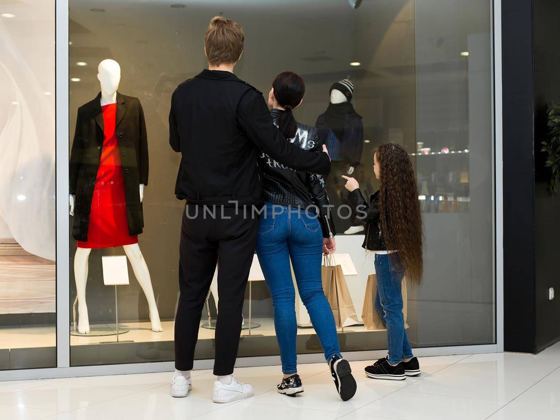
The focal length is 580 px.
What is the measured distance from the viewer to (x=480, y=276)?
3.96 m

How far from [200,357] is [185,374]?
66 cm

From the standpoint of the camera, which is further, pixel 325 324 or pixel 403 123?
pixel 403 123

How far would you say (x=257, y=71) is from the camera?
3.76 m

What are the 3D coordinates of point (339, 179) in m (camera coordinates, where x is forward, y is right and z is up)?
(3.84, 0.39, 0.20)

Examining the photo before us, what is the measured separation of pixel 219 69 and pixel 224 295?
3.38 feet

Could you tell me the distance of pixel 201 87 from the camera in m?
2.59

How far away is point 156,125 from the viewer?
347 cm

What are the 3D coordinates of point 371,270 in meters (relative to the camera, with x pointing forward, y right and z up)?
(3.81, 0.60, -0.39)

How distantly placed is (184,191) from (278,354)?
4.46ft

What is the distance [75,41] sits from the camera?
3305 mm

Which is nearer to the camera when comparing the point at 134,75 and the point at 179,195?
the point at 179,195

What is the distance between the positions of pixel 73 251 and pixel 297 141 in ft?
4.76

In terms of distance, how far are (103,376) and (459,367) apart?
6.71 feet

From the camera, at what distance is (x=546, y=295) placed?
397cm

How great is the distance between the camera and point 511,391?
289 cm

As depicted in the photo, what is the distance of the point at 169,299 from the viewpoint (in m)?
3.45

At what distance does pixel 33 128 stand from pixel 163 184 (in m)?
0.79

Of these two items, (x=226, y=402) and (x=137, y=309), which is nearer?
(x=226, y=402)

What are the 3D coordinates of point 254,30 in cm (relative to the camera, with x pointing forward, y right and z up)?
(373, -16, 115)

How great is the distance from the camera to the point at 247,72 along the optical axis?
374 cm
